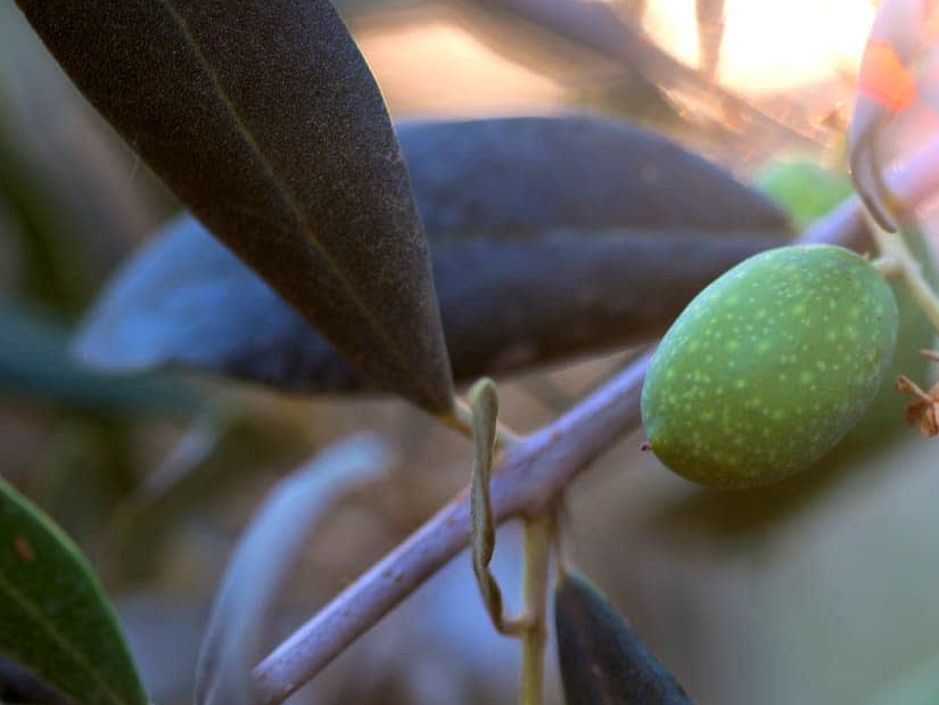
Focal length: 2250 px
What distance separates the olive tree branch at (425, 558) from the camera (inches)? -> I'd estimate 5.3 in.
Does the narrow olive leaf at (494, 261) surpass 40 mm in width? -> Nope.
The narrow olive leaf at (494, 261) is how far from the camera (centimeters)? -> It's roughly 15.7 cm from the lens.
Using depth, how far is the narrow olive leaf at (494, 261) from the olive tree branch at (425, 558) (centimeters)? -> They're about 3.1 cm apart.
